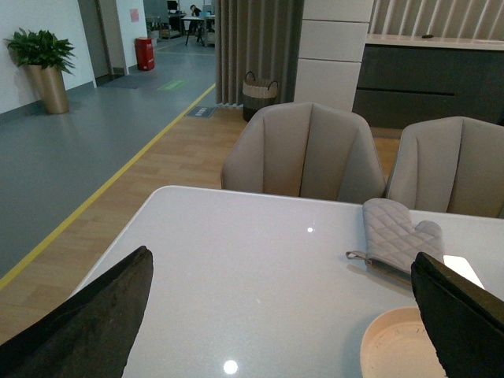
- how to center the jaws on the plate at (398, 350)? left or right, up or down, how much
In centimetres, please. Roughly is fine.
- Shift 19 centimetres right and 33 centimetres down.
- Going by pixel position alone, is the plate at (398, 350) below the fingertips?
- Yes.
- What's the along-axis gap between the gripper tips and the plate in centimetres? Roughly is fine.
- It's 19 centimetres.
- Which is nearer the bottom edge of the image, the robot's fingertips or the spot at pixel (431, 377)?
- The spot at pixel (431, 377) is closer to the bottom edge than the robot's fingertips.
